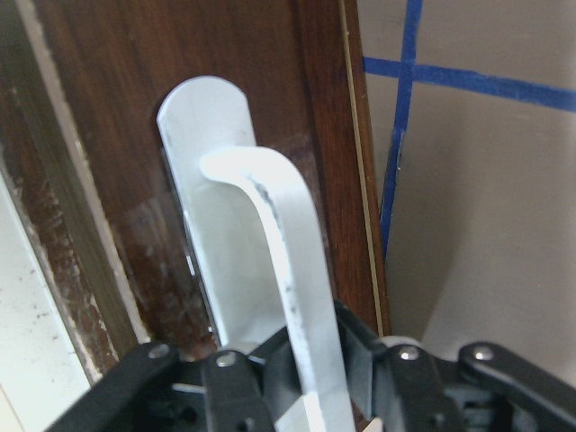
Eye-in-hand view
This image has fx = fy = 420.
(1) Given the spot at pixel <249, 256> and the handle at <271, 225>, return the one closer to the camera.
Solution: the handle at <271, 225>
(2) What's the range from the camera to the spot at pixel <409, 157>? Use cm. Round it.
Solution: 27 centimeters
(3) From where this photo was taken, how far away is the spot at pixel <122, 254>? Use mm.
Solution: 133 millimeters
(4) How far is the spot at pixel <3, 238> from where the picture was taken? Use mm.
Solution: 156 millimeters
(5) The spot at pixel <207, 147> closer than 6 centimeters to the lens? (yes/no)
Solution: no
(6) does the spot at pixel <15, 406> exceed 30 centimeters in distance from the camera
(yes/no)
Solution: no
